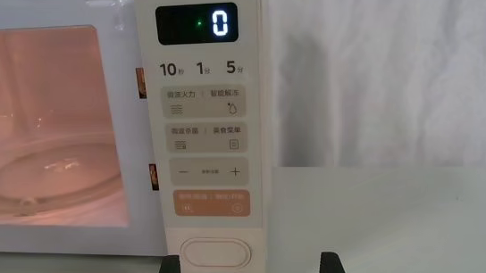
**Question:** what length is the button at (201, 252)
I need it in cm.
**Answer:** 5.7 cm

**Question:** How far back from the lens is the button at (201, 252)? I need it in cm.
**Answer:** 28.8 cm

